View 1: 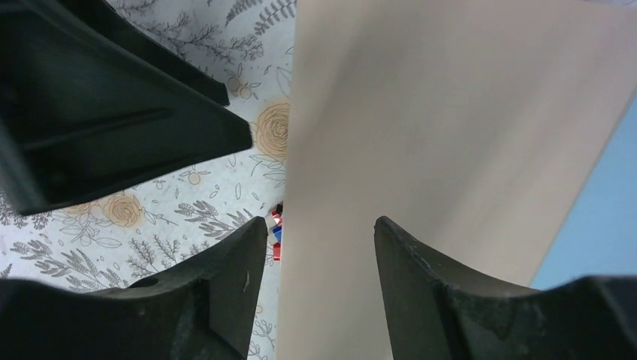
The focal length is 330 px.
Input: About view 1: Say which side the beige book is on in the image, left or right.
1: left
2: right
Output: 2
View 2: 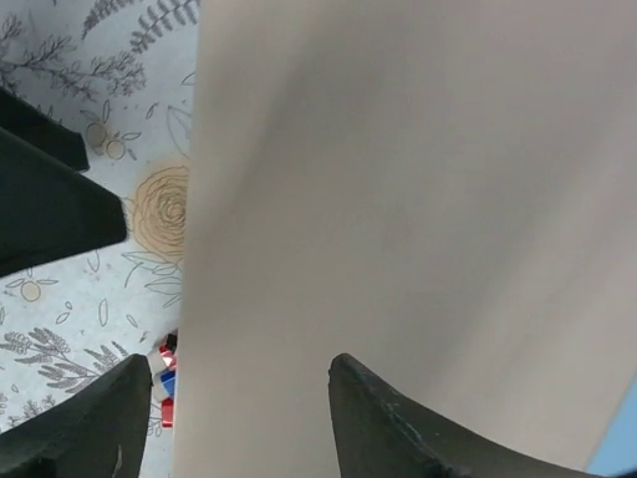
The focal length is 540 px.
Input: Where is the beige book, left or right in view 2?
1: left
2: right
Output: 2
